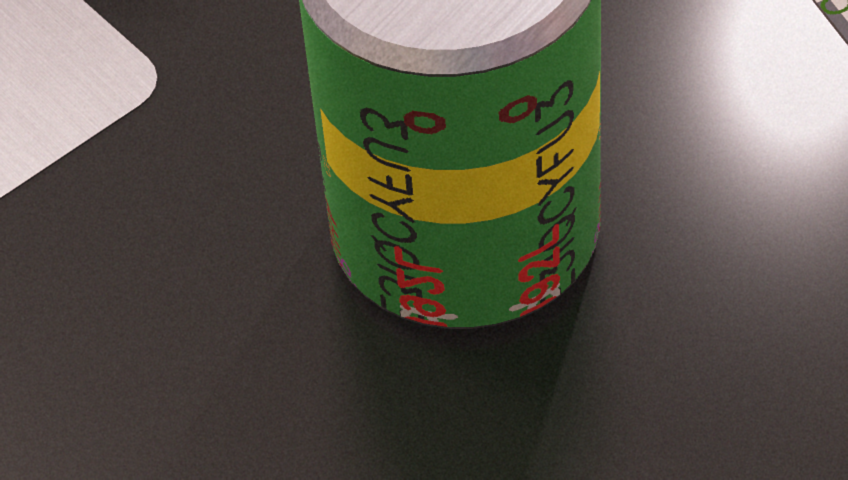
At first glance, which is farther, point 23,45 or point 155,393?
point 23,45

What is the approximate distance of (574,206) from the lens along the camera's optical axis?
655mm

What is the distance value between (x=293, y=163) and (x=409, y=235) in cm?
8.1

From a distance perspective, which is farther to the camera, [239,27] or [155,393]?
[239,27]

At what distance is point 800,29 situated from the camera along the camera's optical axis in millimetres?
738

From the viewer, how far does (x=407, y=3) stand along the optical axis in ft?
1.975

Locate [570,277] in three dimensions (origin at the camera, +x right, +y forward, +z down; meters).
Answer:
(0.039, 0.677, 0.010)

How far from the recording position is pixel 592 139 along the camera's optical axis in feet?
2.126

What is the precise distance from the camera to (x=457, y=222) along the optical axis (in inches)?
25.10

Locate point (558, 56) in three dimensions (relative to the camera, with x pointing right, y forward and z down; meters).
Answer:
(0.032, 0.604, -0.043)

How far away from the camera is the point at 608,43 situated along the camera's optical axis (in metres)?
0.738

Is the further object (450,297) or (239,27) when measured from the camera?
(239,27)

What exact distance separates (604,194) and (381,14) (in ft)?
0.415

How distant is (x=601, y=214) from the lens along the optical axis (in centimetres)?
70.0

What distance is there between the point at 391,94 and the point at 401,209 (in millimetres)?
44

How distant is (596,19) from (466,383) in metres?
0.109

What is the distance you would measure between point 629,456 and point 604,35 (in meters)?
0.145

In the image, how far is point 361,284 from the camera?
679mm

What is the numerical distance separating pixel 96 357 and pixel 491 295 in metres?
0.107

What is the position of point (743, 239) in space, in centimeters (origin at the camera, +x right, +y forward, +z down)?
(8.7, 69.2, 0.0)

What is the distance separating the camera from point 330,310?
685 mm
